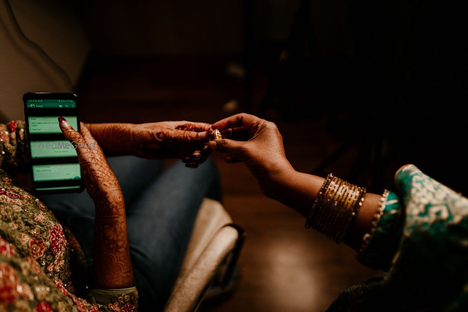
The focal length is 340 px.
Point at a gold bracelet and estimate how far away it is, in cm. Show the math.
Pixel: (335, 207)
Edges: (322, 233), (348, 183)
Span in the image = sqrt((348 - 322)^2 + (233 - 183)^2) = 56 px
Physical span ≈ 6.5 cm
Depth = focal length * physical span / span in the image = 340 * 6.5 / 56 = 39.5 cm
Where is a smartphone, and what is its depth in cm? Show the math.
Pixel: (52, 141)
Edges: (46, 93), (58, 192)
Span in the image = sqrt((58 - 46)^2 + (192 - 93)^2) = 100 px
Physical span ≈ 15.3 cm
Depth = focal length * physical span / span in the image = 340 * 15.3 / 100 = 52.0 cm
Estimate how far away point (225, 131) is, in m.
0.54
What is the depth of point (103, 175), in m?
0.49
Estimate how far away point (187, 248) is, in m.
0.64
